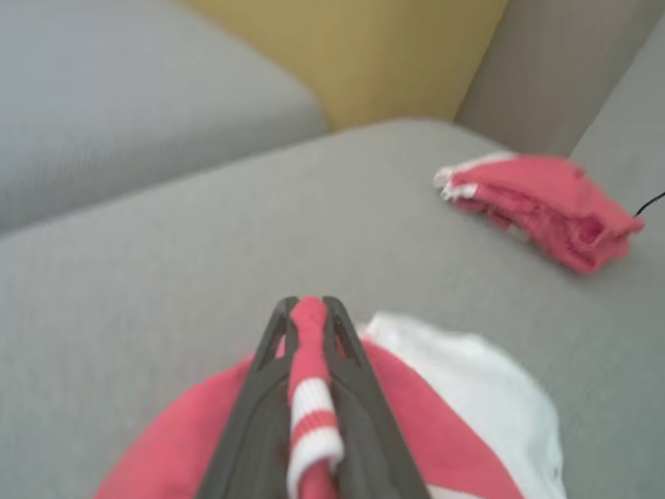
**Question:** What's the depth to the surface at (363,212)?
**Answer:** The depth is 35.8 centimeters.

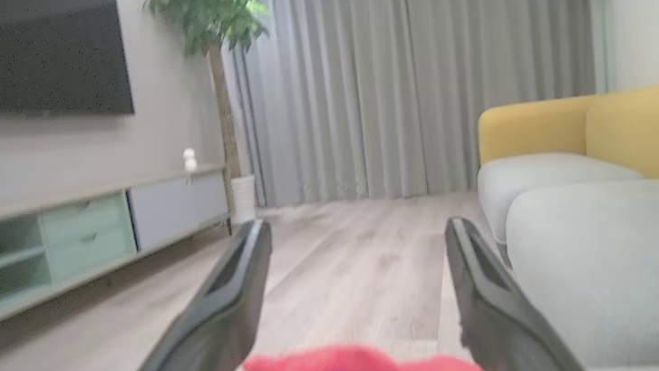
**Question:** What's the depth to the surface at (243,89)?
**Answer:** The depth is 407.2 centimeters.

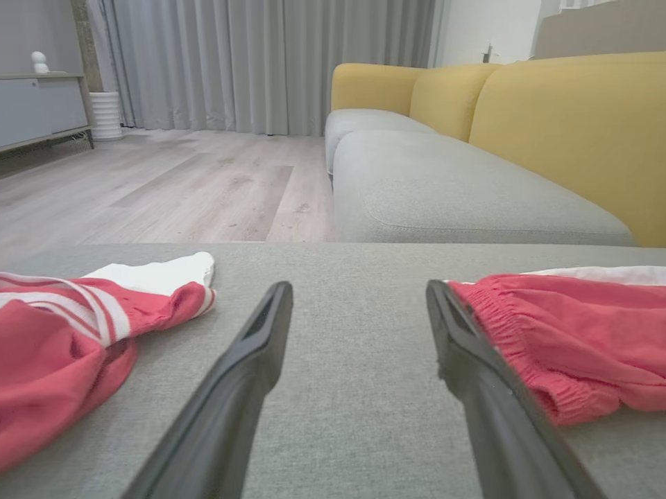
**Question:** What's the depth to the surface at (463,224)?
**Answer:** The depth is 58.5 centimeters.

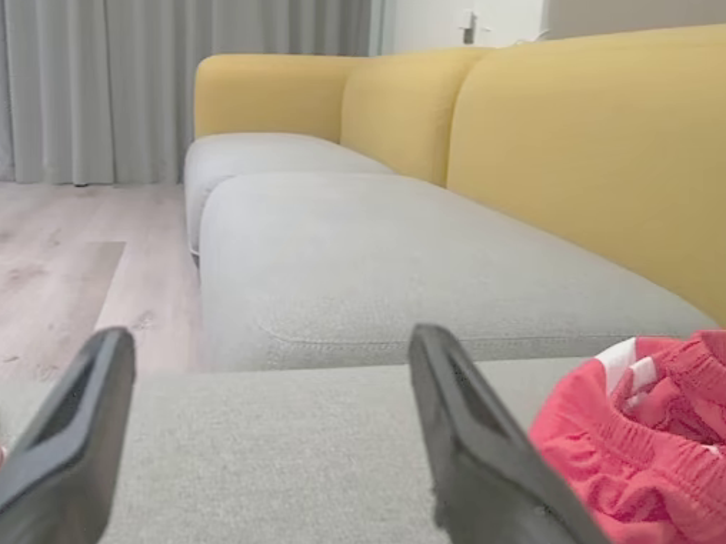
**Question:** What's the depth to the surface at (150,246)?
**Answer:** The depth is 236.4 centimeters.

